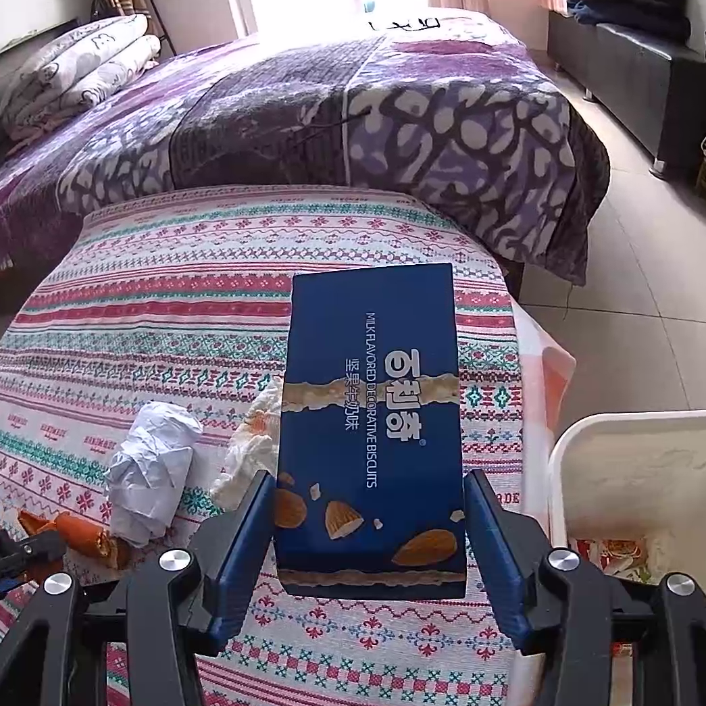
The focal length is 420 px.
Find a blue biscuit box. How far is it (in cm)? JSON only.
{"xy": [370, 453], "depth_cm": 11.7}
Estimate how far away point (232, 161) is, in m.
0.479
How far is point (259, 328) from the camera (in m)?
0.320
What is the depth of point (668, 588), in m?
0.060
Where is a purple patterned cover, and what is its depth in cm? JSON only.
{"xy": [438, 109], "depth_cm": 41.0}
